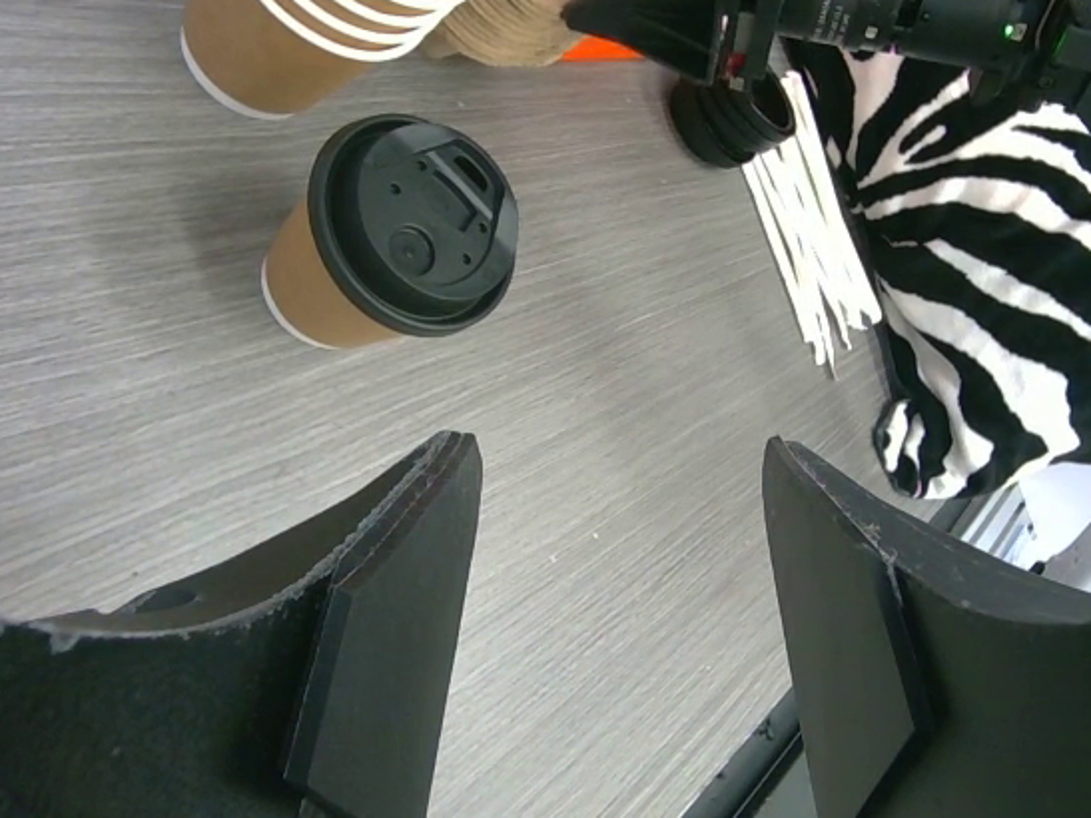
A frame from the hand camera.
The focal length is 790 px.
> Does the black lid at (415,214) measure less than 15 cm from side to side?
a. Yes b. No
a.
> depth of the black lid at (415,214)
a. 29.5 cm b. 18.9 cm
a.
